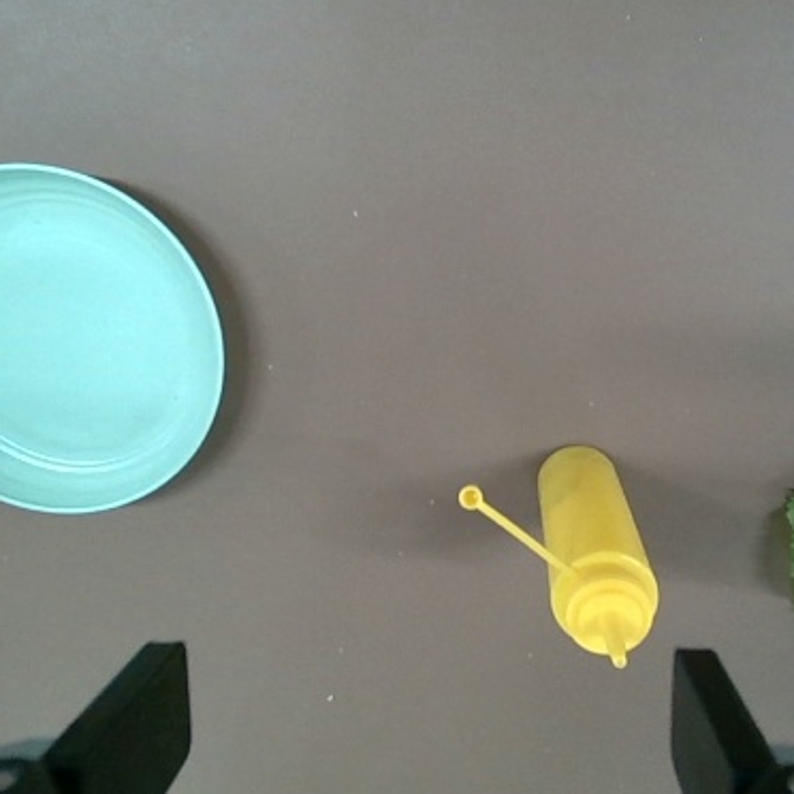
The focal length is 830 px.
If the frame stays fixed, which way must the picture move to put the mint-green plate at column 43, row 329 in the centre, left or right?
Answer:
right
Does the mint-green plate at column 43, row 329 appear somewhere other than right of the photo's centre?
Answer:
yes
To extend this photo's scene beyond the gripper, continuing away from the yellow squeeze bottle at column 602, row 581, should I add canvas on the right or left edge?
Answer:
left
Splitting the photo into two halves along a vertical line through the gripper, is the yellow squeeze bottle at column 602, row 581 found in the right or left part?
Answer:
right
